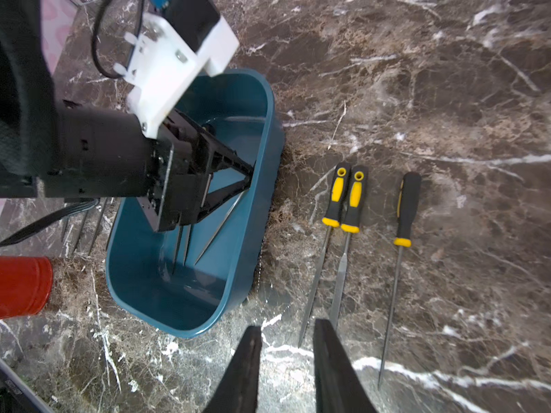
- If I drew a straight line from the single file at <406, 208> to the spot at <192, 312>, how long would it be? In centimetres, please. A rough figure will do. Leave out the unit.
= 23
- If I drew a straight line from the counter at <488, 143> to the spot at <468, 67>, how long would it be? In centimetres, please. A rough figure will do. Leave out the unit.
= 7
- If I drew a straight line from the spot at <522, 329> to the spot at <216, 229>, how long would it be? In centimetres, please. A rough figure will do. Leave out the unit.
= 29
- If I drew a straight line from the spot at <457, 296> to the spot at <165, 346>, how long would it be? In centimetres, please. A rough figure will do. Leave out the unit.
= 31
- Which is the more faraway one, the spot at <93, 361> or the counter at <488, 143>?
= spot at <93, 361>
